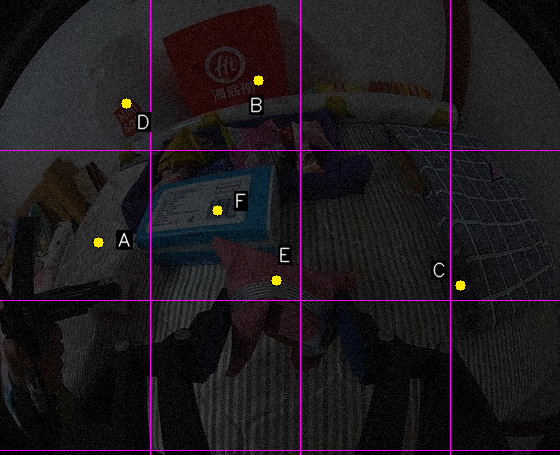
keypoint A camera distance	11.5 in
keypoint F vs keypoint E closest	keypoint E
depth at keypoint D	12.6 in
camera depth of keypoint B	13.8 in
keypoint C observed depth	6.5 in
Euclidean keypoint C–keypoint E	8.0 in
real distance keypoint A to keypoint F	11.9 in
